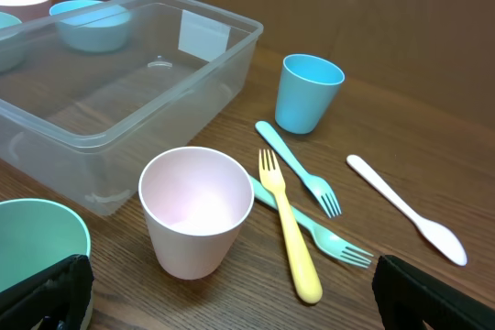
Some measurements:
Q: If the camera were pointing due south, would the white spoon at (434,230) be west or east of the yellow fork at (305,278)?
A: west
Q: Looking from the camera, on which side of the white spoon at (434,230) would you find the blue cup at (301,113), right or left?
A: left
Q: If the yellow fork at (305,278) and the blue cup at (301,113) were slid sideways until both sat on one line of sight from the camera, which would block the view of the other, the blue cup at (301,113) or the yellow fork at (305,278)?
A: the yellow fork
Q: If the gripper ignored the item closer to the image's bottom edge, which of the yellow fork at (305,278) or the teal utensil at (317,184) would it pick?
A: the teal utensil
